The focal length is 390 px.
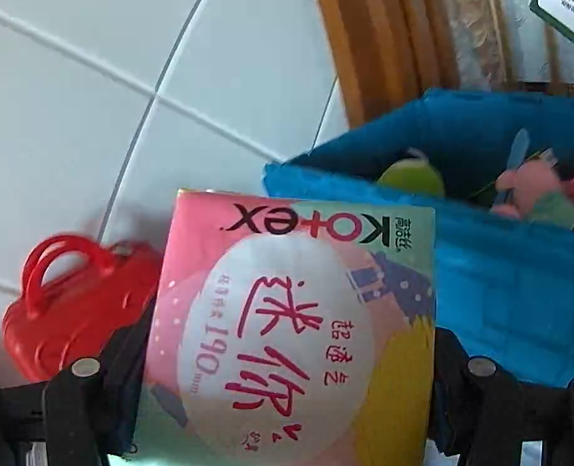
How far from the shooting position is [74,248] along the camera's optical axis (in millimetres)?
506

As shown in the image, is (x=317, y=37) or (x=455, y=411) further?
(x=317, y=37)

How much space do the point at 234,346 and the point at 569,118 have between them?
62.9 cm

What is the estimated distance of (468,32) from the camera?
1112 mm

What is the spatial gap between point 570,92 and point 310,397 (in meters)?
1.719

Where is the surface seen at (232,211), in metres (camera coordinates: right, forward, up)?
(-0.014, 0.097, 0.005)

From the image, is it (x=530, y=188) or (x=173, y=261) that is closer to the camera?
(x=173, y=261)

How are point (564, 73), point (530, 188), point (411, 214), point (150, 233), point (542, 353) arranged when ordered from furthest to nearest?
point (564, 73) > point (150, 233) > point (530, 188) > point (542, 353) > point (411, 214)

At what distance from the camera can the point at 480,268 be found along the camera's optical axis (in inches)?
11.33

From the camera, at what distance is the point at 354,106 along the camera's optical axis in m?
0.882

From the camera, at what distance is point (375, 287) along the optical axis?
0.285 feet

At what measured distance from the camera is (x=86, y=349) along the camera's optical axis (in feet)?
1.597

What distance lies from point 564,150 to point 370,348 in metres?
0.617

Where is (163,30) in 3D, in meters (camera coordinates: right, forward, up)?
(-0.233, 0.629, 0.376)

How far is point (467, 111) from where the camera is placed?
0.628 metres

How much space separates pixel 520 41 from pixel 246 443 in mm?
1730

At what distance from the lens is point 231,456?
71 millimetres

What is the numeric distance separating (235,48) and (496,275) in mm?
683

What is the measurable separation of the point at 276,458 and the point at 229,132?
76.2cm

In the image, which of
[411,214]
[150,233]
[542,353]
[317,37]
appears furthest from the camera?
[317,37]

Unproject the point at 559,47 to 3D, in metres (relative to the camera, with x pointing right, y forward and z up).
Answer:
(1.109, 1.133, 0.704)

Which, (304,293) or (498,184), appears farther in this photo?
(498,184)

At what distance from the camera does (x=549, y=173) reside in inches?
15.70
